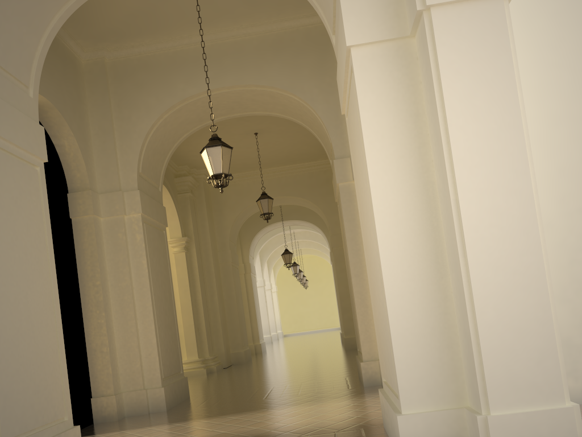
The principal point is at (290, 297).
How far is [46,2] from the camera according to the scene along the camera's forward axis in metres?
5.57

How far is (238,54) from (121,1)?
2.09 meters

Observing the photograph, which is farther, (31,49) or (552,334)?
(31,49)

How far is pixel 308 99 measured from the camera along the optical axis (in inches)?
349

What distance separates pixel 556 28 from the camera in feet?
18.2

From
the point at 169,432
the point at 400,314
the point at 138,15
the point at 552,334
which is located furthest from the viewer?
the point at 138,15

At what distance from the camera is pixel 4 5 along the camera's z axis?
513cm

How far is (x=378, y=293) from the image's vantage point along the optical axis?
15.4 feet

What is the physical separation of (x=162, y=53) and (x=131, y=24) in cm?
78

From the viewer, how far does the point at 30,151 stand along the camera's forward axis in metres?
5.60

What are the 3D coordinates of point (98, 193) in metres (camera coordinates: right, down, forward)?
(-3.47, -1.88, 8.98)

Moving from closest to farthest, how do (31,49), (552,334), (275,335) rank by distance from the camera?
(552,334), (31,49), (275,335)

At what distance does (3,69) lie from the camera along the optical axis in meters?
5.34

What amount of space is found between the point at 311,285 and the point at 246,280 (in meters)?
22.3

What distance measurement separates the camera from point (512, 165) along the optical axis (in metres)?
3.76

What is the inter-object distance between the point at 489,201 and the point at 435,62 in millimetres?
1168

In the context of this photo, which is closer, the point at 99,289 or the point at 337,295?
the point at 99,289

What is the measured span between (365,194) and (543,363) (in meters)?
2.13

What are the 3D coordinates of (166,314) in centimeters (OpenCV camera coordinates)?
(-242, 33, 966)

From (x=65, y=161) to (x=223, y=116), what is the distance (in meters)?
3.32

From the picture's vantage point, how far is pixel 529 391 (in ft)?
12.1

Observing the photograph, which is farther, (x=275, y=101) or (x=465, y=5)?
(x=275, y=101)

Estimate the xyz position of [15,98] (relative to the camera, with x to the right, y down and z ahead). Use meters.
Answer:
(-3.05, -2.20, 5.50)
